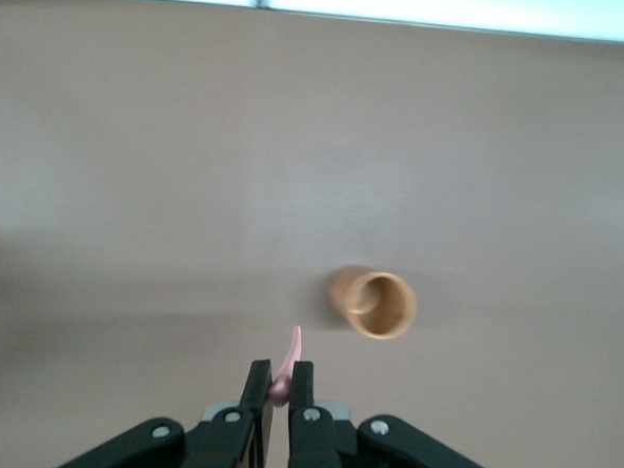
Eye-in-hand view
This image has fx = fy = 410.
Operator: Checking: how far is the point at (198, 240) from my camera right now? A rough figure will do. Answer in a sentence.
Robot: The point at (198, 240) has a depth from the camera of 593 mm.
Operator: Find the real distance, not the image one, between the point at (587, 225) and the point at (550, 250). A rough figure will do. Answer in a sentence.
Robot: The direct distance between the point at (587, 225) and the point at (550, 250) works out to 77 mm.
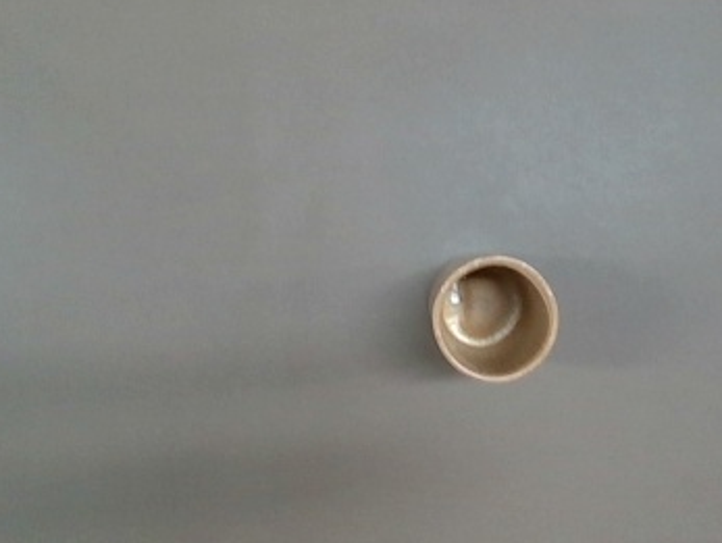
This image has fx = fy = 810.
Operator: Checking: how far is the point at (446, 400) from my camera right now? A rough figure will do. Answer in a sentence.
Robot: The point at (446, 400) has a depth from the camera of 644 mm.
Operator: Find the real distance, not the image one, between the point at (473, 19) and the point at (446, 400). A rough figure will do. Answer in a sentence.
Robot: The direct distance between the point at (473, 19) and the point at (446, 400) works out to 300 mm.
